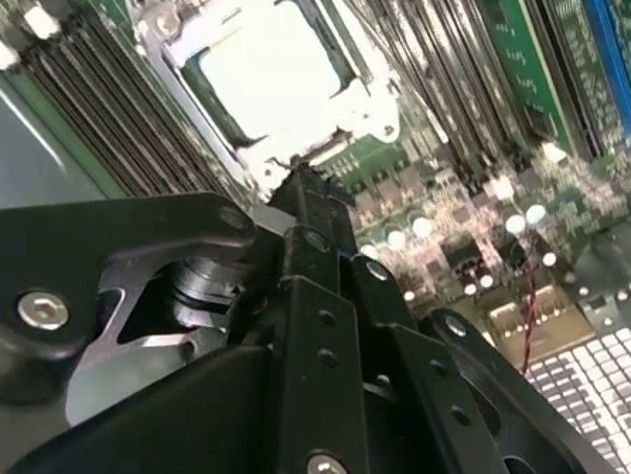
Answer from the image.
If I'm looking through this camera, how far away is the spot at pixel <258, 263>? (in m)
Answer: 0.112 m
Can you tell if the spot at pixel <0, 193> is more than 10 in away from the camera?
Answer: no
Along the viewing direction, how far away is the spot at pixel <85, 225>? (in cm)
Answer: 8.5 cm
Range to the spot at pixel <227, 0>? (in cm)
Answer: 19.7 cm
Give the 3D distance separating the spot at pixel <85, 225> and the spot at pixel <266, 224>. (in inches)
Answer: 1.9 in
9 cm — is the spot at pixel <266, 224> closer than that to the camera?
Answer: no
